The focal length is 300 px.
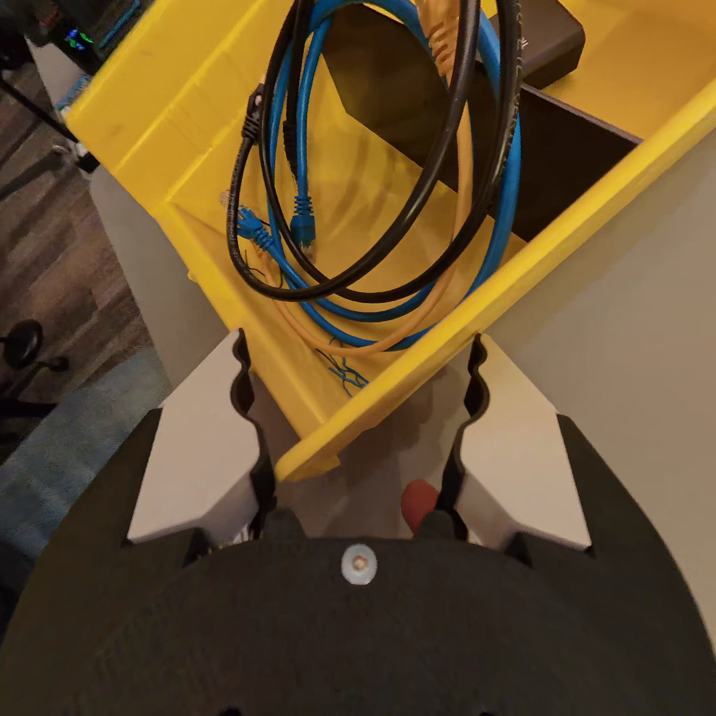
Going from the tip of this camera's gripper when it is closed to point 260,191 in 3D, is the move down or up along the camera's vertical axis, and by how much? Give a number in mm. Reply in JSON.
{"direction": "up", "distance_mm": 96}

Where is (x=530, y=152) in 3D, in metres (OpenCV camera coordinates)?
(0.072, -0.086, 0.126)

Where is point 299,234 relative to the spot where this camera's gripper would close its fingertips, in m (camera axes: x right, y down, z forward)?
(-0.035, -0.058, 0.023)

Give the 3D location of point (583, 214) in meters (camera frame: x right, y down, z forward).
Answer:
(0.061, -0.039, 0.080)

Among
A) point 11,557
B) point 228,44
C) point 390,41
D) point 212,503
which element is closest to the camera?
point 212,503

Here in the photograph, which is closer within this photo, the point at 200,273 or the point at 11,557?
the point at 200,273

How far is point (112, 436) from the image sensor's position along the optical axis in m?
0.24

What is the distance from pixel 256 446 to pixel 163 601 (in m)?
0.03

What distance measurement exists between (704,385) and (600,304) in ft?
0.17

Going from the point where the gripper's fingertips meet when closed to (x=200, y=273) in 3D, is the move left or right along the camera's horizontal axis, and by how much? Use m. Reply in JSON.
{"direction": "left", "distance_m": 0.088}

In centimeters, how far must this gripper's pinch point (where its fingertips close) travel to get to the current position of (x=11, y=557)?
29.6

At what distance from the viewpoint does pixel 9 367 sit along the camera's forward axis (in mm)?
1489

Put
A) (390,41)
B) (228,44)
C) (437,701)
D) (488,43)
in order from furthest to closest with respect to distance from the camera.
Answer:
(228,44) > (390,41) > (488,43) > (437,701)

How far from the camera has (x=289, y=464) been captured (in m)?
0.10

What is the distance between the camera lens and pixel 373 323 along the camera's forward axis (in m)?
0.18

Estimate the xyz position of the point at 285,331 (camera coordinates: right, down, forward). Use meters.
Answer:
(-0.041, -0.015, 0.168)

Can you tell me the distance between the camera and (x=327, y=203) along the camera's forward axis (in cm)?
20.8

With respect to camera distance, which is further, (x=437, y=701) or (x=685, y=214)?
(x=685, y=214)

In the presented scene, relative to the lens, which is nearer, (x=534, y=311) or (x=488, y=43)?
(x=488, y=43)

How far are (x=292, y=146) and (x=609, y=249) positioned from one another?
173 mm

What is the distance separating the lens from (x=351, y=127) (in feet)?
0.69

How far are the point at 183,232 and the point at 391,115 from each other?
13.9 centimetres

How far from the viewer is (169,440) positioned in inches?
3.00

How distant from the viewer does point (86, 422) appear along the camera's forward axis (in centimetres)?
25.0

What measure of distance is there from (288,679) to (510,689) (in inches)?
1.11

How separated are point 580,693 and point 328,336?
0.17 metres

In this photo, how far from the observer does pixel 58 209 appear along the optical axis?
167.2cm
